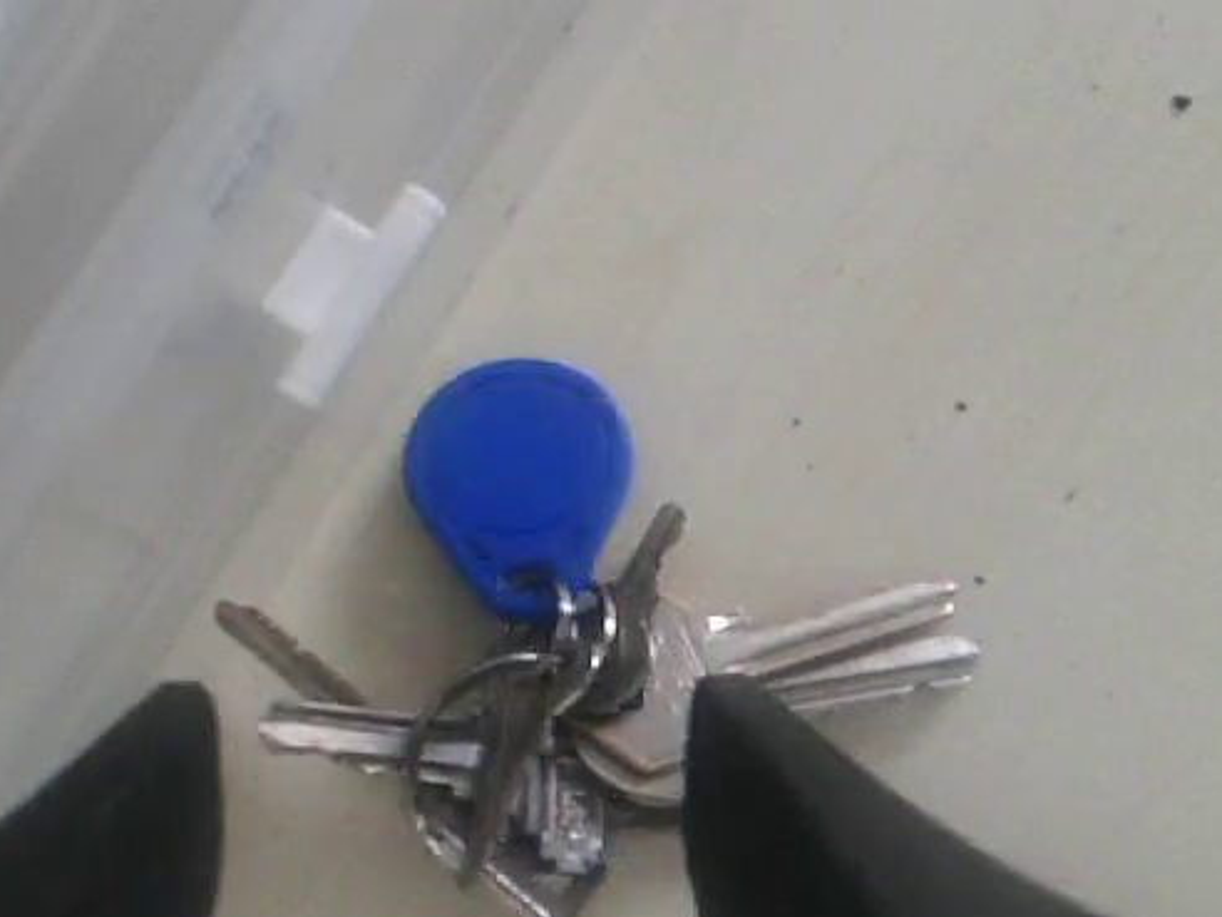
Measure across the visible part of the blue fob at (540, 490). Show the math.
Real size ≈ 3.1 cm
Edge pixels: (455, 378), (595, 562)
Size in the image = √((595 - 455)² + (562 - 378)²) = 231 px
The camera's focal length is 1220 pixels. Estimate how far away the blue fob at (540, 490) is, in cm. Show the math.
Depth = focal length · real size / size in the image = 1220 · 3.1 / 231 = 16.4 cm
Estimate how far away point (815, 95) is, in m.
0.175
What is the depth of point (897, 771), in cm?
15.7
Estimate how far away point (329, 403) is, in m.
0.179
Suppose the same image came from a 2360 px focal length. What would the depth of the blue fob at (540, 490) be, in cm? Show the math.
Depth = focal length · real size / size in the image = 2360 · 3.1 / 231 = 31.7 cm
